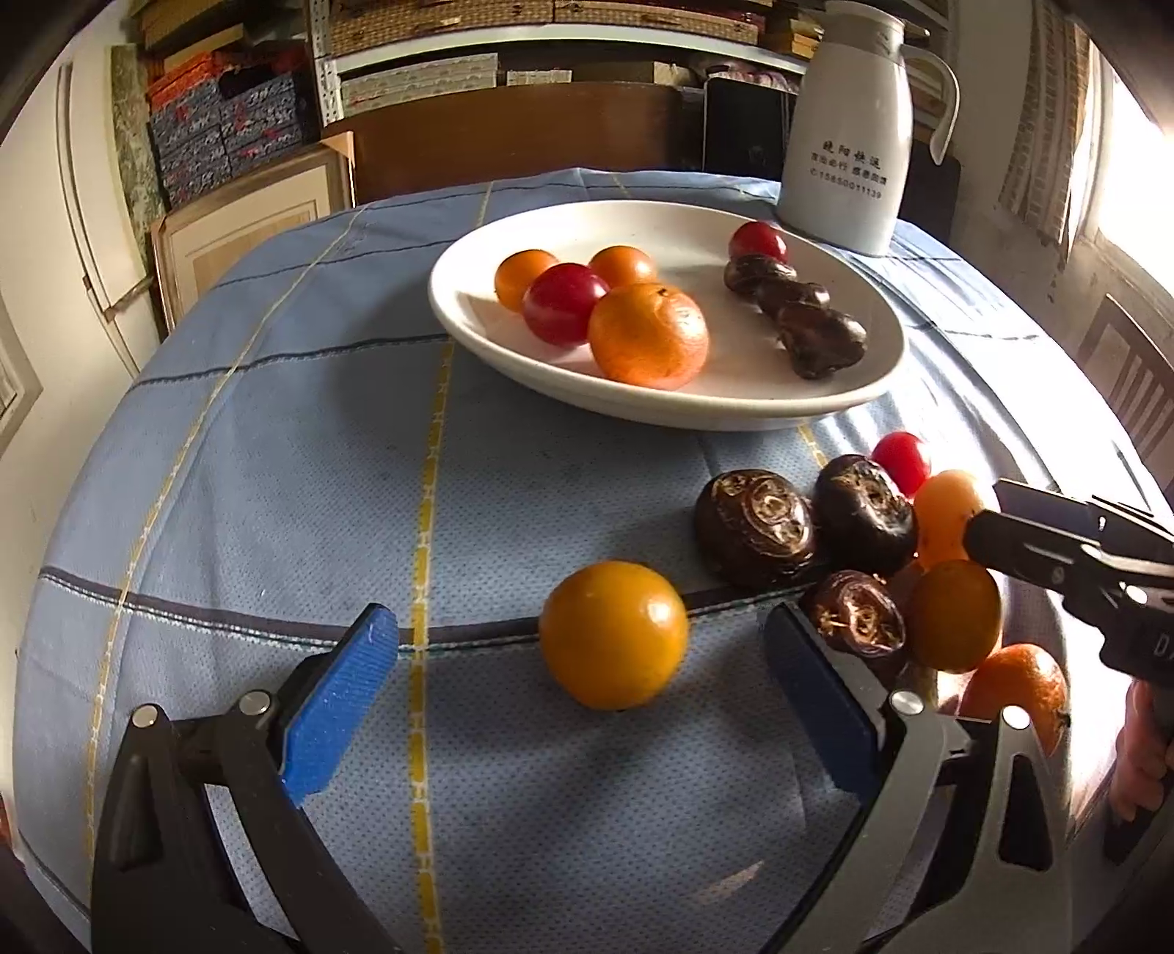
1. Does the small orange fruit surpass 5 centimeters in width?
no
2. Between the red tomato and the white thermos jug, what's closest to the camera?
The red tomato is in front.
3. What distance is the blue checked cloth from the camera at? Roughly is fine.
I'd say 16 centimeters.
